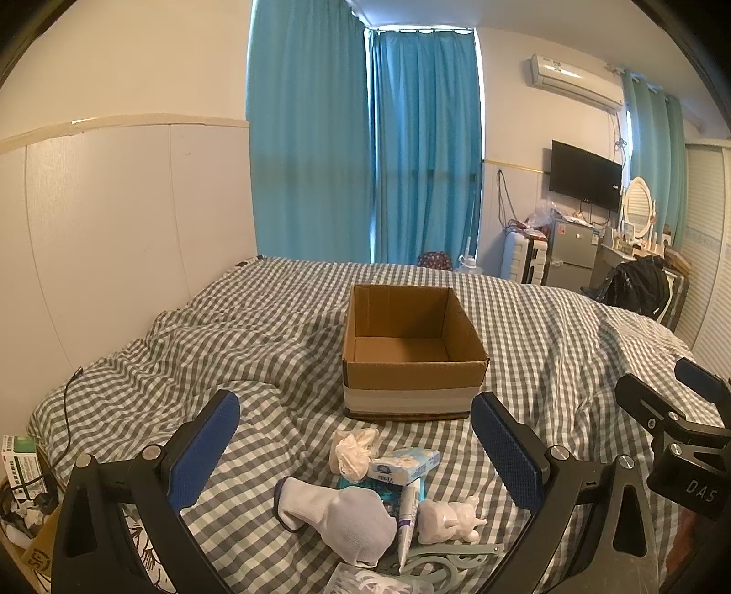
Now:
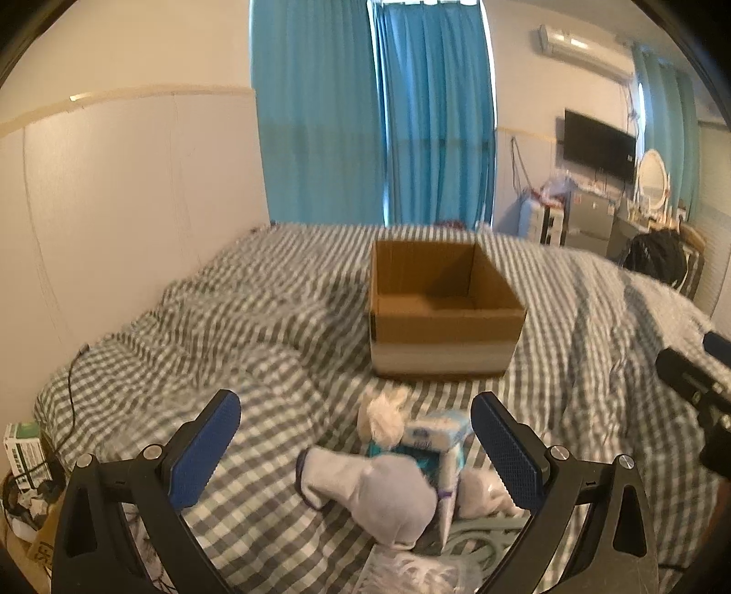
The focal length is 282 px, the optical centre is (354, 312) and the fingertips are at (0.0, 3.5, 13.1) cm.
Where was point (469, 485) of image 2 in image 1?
[427, 515]
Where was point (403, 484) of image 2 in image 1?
[366, 513]
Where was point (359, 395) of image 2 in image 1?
[332, 433]
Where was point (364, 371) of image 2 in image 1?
[338, 410]
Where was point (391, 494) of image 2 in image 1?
[354, 521]
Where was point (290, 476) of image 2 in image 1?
[268, 502]
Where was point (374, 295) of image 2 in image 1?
[349, 341]
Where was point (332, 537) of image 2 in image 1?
[305, 555]
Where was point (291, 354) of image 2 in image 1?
[272, 392]
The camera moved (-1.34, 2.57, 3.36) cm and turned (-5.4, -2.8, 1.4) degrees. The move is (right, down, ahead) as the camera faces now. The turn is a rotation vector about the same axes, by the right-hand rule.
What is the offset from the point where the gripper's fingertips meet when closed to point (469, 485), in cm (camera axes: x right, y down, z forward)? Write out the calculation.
In image 1: (427, 515)
Lens distortion: too large to triangulate
Depth by eye ≈ 19.6 cm
Right of the camera ≈ 10.0 cm
Down from the camera ≈ 14.9 cm
From the fingertips = (right, down, depth) - fingertips = (10.0, 14.9, 19.6) - (0.0, 3.5, 13.1) = (10.0, 11.4, 6.5) cm
Is that point where the fingertips would close? no
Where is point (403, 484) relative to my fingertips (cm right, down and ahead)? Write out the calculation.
In image 1: (366, 513)
Lens distortion: too large to triangulate
Depth by eye ≈ 18.7 cm
Right of the camera ≈ 3.7 cm
Down from the camera ≈ 13.3 cm
From the fingertips = (right, down, depth) - fingertips = (3.7, 13.3, 18.7) - (0.0, 3.5, 13.1) = (3.7, 9.8, 5.6) cm
Is that point where the fingertips would close? no
